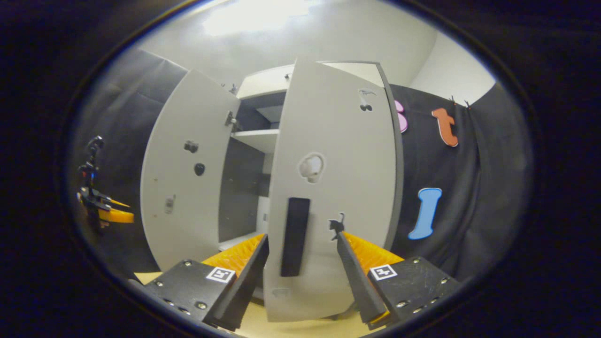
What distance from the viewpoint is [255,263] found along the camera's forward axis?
98 millimetres

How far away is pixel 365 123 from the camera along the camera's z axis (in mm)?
263

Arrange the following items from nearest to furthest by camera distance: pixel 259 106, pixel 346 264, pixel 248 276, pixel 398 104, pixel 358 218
1. pixel 248 276
2. pixel 346 264
3. pixel 358 218
4. pixel 259 106
5. pixel 398 104

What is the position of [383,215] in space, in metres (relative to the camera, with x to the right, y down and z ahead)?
(0.162, 0.095, 0.254)

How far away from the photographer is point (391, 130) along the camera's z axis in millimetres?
273

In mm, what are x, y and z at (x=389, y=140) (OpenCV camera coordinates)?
(186, -76, 270)

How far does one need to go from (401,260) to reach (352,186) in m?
0.179

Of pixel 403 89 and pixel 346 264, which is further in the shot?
pixel 403 89

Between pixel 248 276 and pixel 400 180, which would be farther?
pixel 400 180

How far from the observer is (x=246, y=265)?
8.6cm

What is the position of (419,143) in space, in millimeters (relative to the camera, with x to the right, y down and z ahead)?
(652, -181, 632)

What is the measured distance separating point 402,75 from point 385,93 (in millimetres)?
2243

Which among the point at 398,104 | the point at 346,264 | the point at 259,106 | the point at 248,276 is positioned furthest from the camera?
the point at 398,104

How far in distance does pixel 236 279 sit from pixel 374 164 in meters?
0.280

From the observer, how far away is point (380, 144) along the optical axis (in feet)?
0.870

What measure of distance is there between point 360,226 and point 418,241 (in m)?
0.695

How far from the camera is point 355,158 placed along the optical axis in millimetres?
251

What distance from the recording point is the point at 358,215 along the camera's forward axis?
0.245 m

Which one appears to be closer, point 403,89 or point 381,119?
point 381,119

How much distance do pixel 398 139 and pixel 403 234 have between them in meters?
0.649

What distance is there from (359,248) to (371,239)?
6.55 inches

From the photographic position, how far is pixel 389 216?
10.08 inches

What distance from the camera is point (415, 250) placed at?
0.547 m
